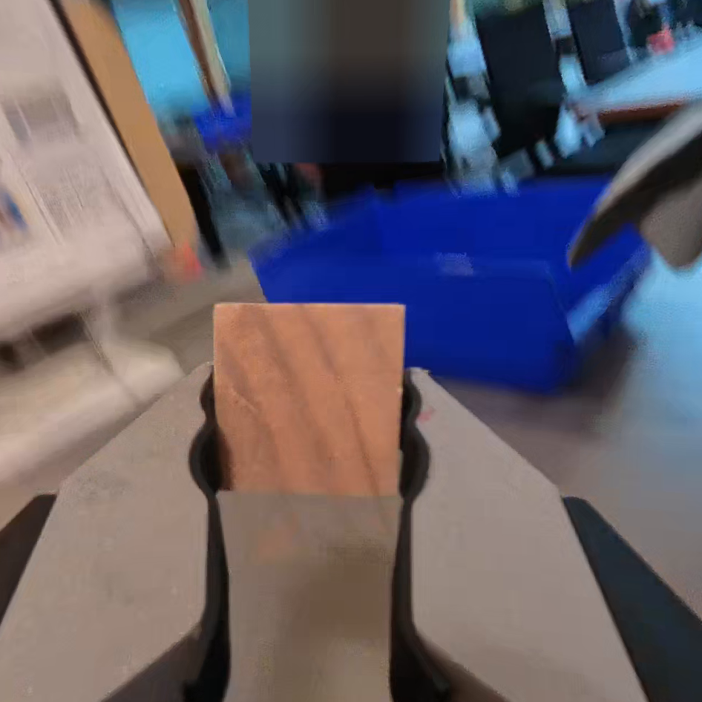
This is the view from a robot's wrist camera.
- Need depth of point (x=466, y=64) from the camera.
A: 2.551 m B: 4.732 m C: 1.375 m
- B
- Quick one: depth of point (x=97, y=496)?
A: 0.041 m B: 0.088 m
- B
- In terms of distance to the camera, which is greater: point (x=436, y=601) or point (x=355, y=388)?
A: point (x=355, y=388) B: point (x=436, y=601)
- A
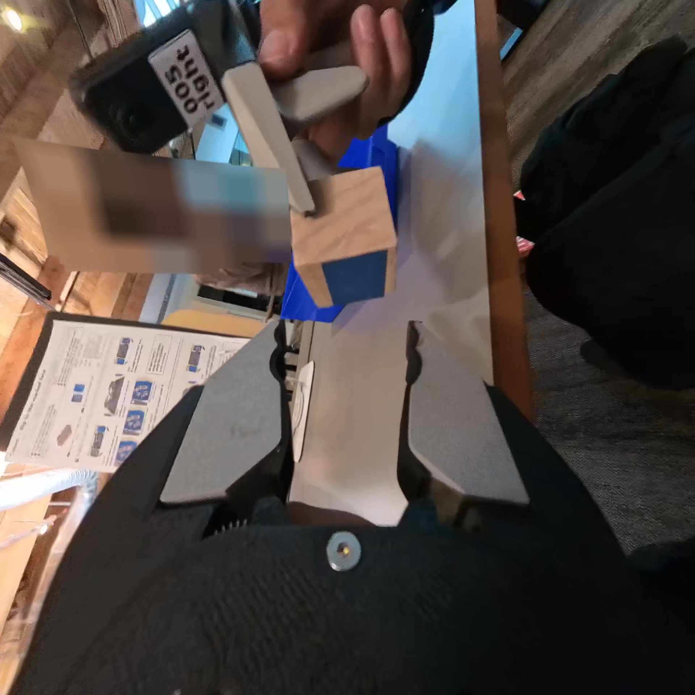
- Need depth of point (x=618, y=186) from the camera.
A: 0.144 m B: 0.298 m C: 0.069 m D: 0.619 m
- B
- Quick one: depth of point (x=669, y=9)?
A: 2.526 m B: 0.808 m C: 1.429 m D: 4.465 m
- B
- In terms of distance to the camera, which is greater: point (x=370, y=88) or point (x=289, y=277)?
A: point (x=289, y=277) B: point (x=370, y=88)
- A
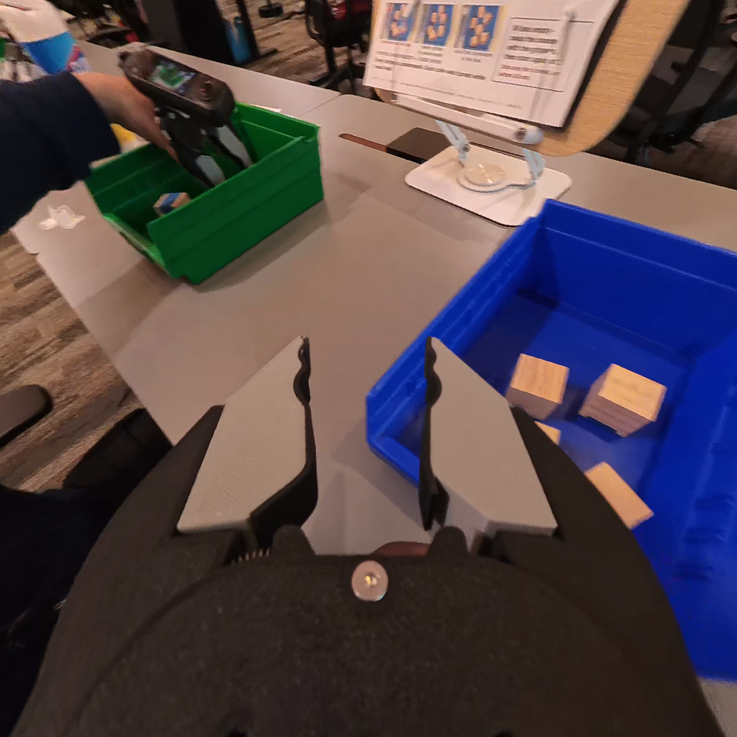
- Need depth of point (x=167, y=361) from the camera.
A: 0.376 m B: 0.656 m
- A
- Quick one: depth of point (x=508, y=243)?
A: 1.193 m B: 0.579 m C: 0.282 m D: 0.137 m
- C
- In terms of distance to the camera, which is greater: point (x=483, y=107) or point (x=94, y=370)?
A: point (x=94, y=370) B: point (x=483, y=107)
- A
